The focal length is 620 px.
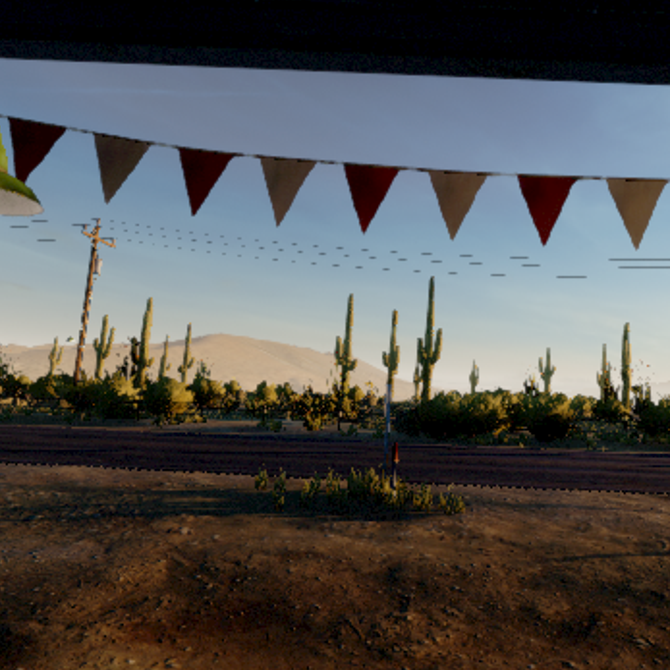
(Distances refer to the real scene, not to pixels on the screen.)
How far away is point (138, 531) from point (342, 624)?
12.0 feet

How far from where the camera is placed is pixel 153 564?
21.8 feet

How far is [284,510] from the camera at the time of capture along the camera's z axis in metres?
9.25

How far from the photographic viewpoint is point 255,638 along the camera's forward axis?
16.2 ft

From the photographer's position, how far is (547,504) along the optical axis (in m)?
9.61

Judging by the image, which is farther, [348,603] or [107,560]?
[107,560]

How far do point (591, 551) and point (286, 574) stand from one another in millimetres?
3609

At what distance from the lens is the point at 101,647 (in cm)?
469

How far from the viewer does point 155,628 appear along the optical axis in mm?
5087

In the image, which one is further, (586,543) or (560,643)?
(586,543)

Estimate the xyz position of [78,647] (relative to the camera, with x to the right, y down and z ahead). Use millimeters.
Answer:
(-1707, 2141, 4701)

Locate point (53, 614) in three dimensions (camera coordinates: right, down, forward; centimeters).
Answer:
(-213, 217, 535)

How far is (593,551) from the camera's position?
714 cm

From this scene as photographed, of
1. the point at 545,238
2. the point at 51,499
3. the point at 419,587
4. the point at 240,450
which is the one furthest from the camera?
the point at 240,450

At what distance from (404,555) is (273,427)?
16.4m

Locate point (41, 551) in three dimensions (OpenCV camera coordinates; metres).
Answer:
(-2.96, 2.23, 7.11)

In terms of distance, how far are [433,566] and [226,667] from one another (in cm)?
270

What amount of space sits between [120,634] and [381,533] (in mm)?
3763

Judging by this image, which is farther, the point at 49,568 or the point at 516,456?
the point at 516,456

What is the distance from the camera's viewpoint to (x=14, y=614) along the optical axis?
17.8 feet

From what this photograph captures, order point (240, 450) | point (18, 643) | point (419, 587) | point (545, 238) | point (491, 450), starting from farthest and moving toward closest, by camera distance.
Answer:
point (491, 450)
point (240, 450)
point (419, 587)
point (18, 643)
point (545, 238)

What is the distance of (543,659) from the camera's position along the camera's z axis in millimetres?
4565

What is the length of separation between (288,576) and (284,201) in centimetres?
408
